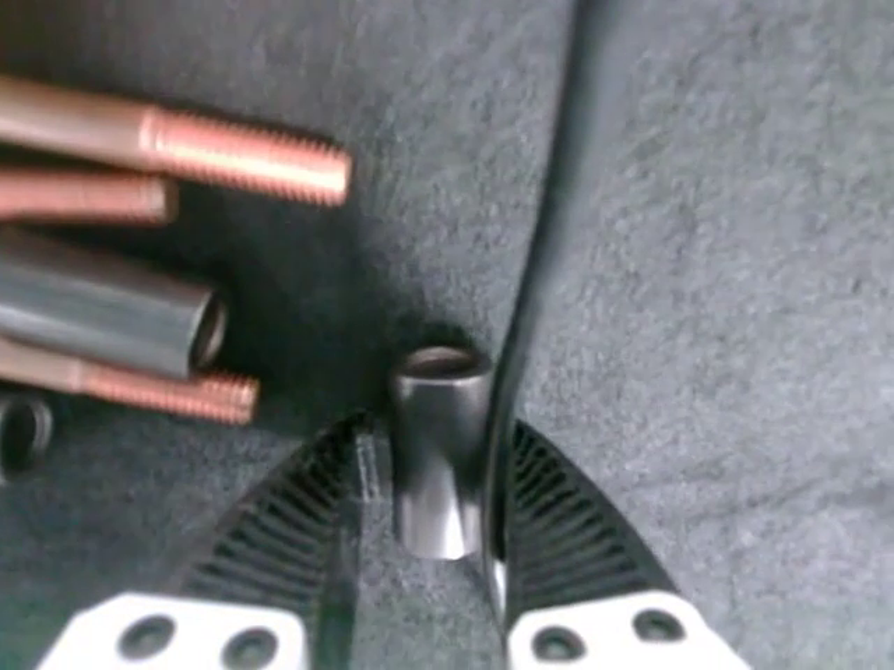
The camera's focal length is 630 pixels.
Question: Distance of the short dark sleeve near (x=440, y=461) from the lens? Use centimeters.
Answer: Its depth is about 11 cm.

